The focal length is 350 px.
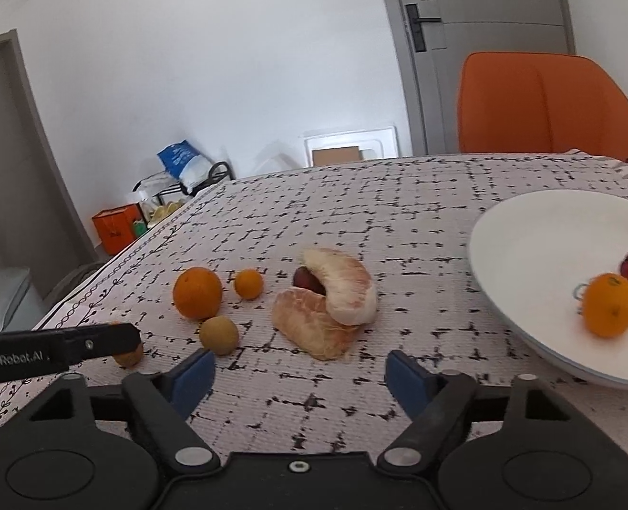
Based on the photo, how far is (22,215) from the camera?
75.92 inches

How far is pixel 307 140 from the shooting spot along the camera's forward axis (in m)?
1.789

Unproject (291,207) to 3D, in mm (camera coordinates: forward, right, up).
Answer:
(433, -28, 59)

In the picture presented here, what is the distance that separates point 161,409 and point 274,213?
368mm

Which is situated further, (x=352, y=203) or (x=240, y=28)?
(x=240, y=28)

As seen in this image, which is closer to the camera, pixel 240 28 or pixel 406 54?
pixel 406 54

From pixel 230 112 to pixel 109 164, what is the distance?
1075 millimetres

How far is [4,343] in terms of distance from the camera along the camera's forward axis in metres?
0.103

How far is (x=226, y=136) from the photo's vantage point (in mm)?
1908

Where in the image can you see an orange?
(610, 306)

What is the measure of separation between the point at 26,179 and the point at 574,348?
2944mm

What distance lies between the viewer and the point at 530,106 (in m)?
0.618

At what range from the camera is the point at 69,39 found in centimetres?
169.6

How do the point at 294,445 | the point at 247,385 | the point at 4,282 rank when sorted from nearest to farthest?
the point at 294,445 → the point at 247,385 → the point at 4,282

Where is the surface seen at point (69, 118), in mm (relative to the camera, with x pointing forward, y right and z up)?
(2063, -1815, 1052)

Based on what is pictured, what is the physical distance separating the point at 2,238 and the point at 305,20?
7.790 ft

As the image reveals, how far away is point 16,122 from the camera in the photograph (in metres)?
1.794

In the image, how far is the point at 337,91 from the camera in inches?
63.80
